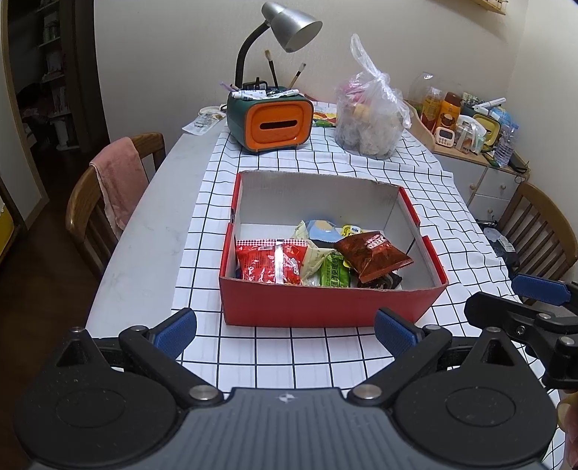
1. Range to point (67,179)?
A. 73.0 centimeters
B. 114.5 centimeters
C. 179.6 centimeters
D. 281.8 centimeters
C
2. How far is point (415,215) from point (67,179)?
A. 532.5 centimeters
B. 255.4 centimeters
B
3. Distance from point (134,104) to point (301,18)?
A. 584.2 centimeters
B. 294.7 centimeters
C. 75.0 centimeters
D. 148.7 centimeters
C
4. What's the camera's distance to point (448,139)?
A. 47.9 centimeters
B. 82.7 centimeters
B
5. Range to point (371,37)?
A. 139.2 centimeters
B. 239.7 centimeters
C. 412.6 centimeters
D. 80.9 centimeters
D
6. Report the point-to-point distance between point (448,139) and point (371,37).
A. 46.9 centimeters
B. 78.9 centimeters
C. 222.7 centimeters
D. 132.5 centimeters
A
